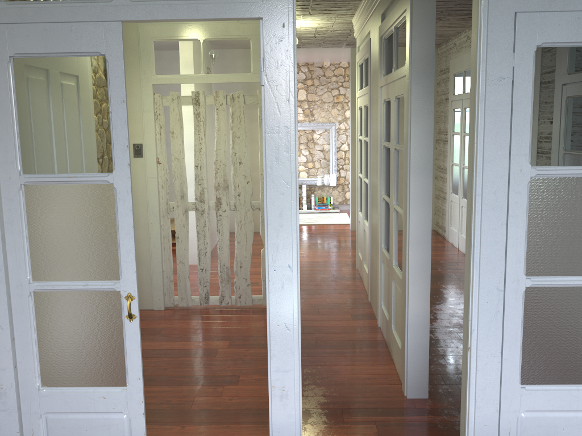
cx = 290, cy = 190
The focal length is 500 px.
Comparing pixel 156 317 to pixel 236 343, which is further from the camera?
pixel 156 317

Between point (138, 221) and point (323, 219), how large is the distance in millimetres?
5028

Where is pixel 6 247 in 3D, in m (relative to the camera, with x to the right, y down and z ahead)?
(-1.12, 0.23, 1.98)

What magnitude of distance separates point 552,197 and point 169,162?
712cm

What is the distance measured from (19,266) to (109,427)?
0.76m

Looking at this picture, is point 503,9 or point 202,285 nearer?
point 503,9

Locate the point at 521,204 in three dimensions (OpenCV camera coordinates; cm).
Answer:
(88, 6, 191)

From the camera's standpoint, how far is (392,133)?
3.69 metres

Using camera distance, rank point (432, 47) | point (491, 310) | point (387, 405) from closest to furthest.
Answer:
point (491, 310) < point (432, 47) < point (387, 405)

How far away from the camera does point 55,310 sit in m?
2.02

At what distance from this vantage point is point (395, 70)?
363 centimetres

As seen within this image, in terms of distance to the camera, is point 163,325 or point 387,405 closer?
point 387,405

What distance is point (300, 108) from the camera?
10.2m

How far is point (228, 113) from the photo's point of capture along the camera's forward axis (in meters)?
8.23

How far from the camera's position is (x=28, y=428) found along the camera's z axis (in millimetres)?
2079

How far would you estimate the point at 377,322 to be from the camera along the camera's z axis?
450 cm

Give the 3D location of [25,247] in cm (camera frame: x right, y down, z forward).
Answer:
(-105, 23, 199)

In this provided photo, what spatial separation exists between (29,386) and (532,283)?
2.05 metres

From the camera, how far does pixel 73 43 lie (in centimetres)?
187

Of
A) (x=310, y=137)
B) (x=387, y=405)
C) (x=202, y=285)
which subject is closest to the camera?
(x=387, y=405)

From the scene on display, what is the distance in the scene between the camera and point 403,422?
3.03 m

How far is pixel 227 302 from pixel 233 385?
60.0 inches

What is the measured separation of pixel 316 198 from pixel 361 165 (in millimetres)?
4303
